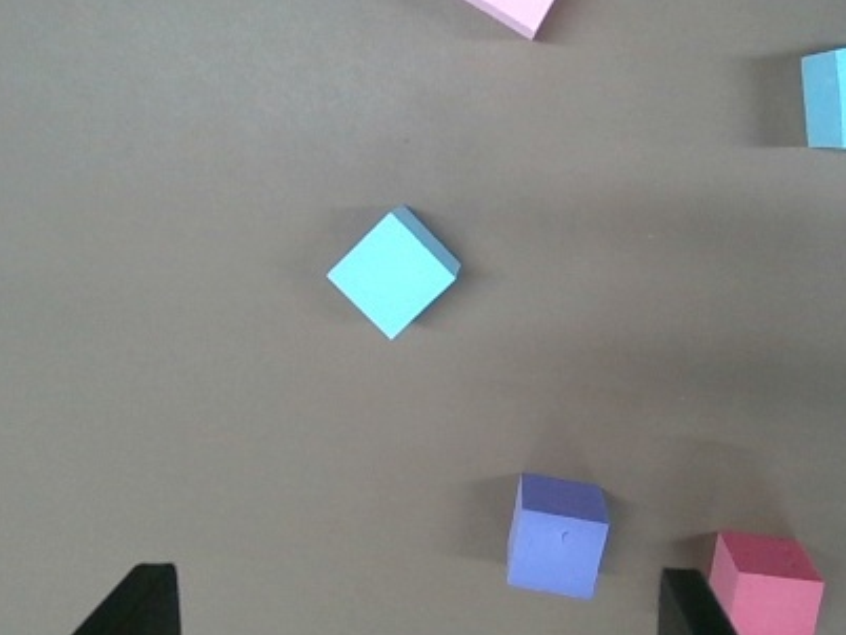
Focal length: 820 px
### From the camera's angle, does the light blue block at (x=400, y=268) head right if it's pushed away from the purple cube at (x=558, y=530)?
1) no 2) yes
1

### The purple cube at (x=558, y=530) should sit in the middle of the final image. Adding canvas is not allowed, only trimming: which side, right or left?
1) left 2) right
1

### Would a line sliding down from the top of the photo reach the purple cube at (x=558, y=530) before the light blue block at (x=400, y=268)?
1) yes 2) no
2

